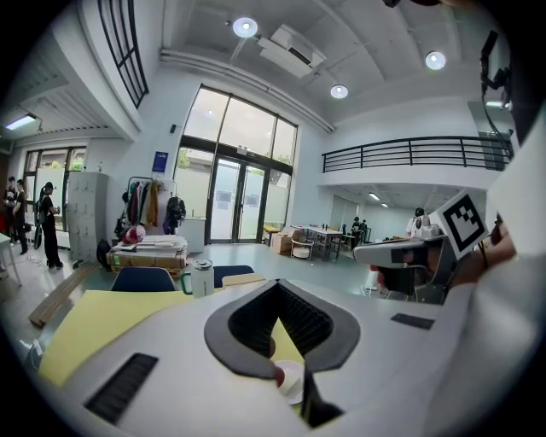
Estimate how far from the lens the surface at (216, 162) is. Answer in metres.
The camera sees the surface at (216, 162) at a depth of 3.08 metres.

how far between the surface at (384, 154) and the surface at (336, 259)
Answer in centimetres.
The distance separating the surface at (384, 154) and the surface at (336, 259) is roughly 342 centimetres.

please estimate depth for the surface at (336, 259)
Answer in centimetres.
Looking through the camera, the surface at (336, 259) is about 333 centimetres away.

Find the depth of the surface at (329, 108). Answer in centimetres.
Along the camera's viewing axis, the surface at (329, 108) is 394 centimetres out.

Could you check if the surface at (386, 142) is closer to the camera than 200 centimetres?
No

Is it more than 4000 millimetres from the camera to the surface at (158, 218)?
No

